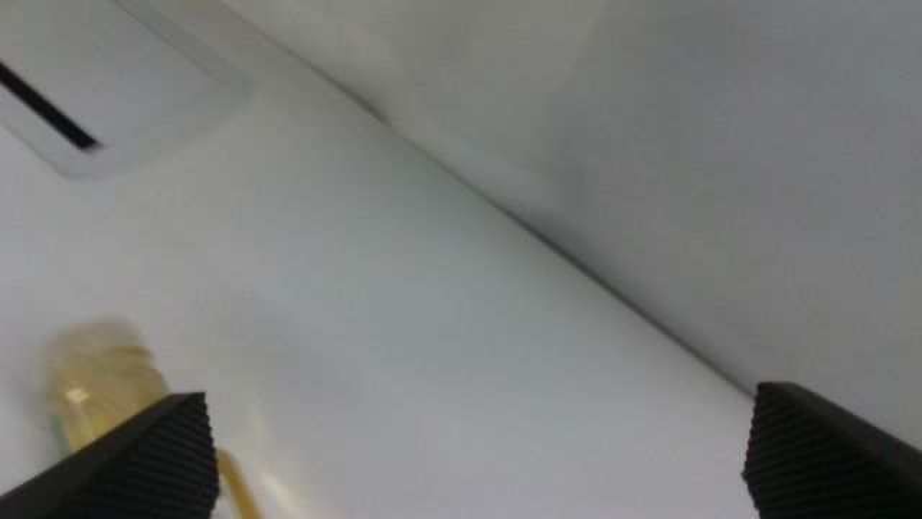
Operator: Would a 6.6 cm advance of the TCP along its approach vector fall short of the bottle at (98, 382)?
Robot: Yep
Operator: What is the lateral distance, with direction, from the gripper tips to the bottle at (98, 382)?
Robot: Left: 16.4 cm
